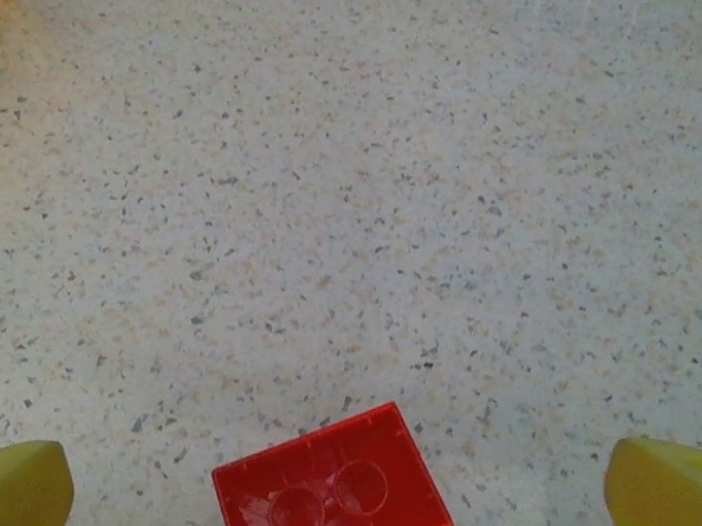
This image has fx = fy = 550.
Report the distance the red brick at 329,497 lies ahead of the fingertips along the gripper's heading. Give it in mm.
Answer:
21
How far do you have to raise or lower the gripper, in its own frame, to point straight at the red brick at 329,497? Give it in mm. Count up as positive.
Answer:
-31
